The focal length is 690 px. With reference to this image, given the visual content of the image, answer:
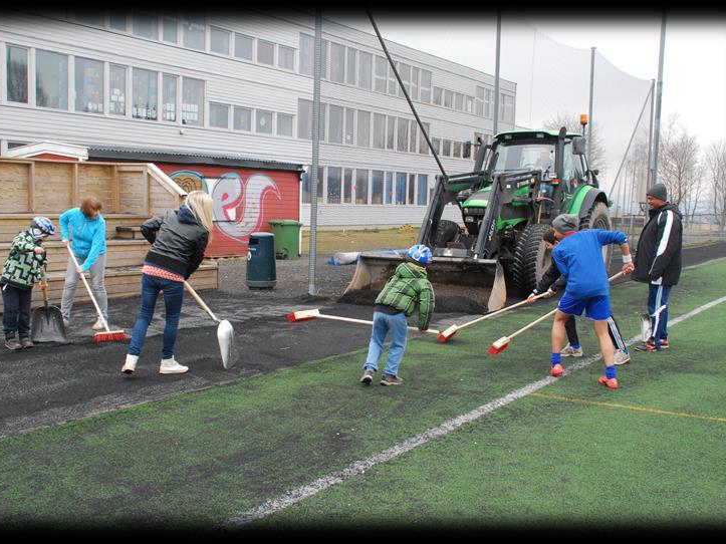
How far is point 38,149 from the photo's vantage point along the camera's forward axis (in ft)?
53.9

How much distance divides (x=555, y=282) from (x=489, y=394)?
201 cm

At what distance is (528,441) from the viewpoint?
16.7ft

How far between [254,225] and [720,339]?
13593 mm

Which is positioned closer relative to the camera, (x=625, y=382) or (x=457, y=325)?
(x=625, y=382)

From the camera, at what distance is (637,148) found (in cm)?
2309

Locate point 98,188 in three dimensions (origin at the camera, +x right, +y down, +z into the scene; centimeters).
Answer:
(-547, -174, 1432)

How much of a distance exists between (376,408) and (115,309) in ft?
21.2

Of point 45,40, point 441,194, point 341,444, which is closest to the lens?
point 341,444

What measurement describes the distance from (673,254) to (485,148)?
5.56 m

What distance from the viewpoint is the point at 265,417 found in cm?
564

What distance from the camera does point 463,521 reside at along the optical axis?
3752mm

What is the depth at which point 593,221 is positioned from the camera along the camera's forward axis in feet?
45.8

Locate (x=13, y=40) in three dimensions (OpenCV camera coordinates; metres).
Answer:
(-10.94, -7.25, 21.62)

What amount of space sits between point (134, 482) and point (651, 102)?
23.0 meters

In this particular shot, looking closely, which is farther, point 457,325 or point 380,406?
point 457,325

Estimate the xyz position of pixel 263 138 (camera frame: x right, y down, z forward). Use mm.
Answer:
(-4524, -6100, 31471)

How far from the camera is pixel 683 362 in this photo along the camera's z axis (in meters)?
7.76

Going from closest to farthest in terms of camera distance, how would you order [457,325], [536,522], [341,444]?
1. [536,522]
2. [341,444]
3. [457,325]

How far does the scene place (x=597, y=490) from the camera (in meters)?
4.18

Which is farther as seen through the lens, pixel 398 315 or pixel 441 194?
pixel 441 194

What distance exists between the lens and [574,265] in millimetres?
6858

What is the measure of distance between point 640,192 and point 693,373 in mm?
16416
